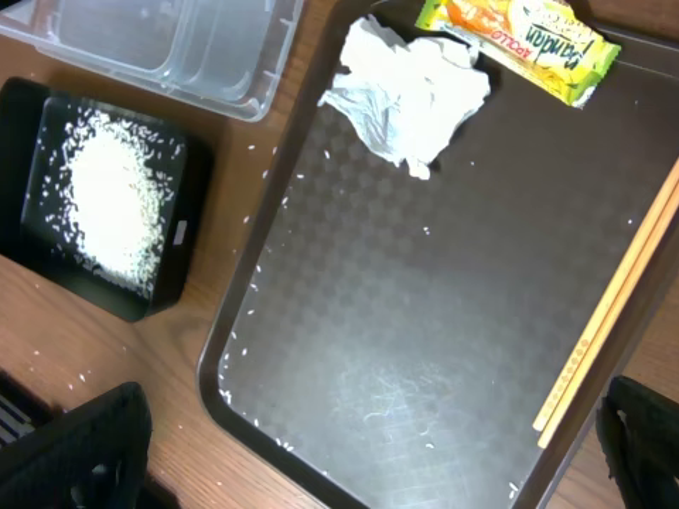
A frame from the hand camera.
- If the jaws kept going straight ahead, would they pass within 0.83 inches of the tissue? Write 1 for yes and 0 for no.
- 0
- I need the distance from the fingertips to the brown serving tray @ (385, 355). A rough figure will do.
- 11 inches
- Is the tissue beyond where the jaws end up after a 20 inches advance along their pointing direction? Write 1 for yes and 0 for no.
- 0
